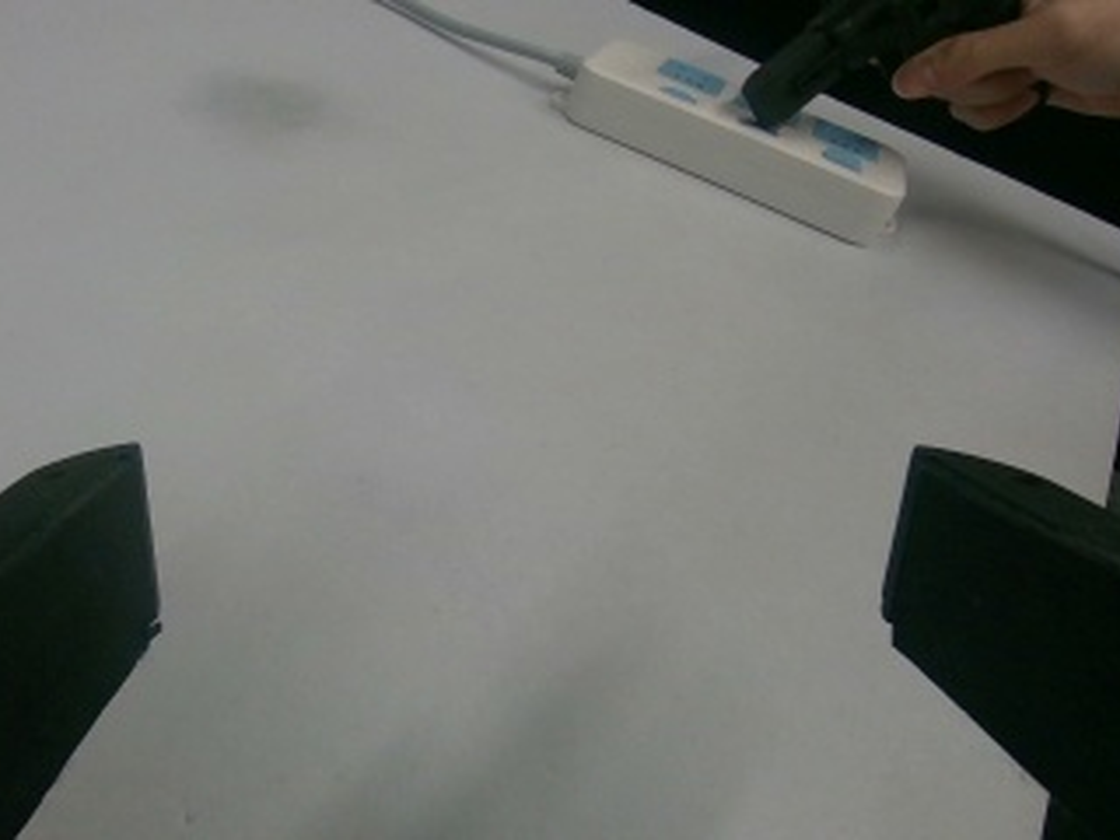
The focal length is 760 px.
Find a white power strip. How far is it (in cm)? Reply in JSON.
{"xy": [645, 96], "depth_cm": 36.8}
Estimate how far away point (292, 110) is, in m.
0.330
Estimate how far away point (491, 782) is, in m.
0.149
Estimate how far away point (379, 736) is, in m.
0.151
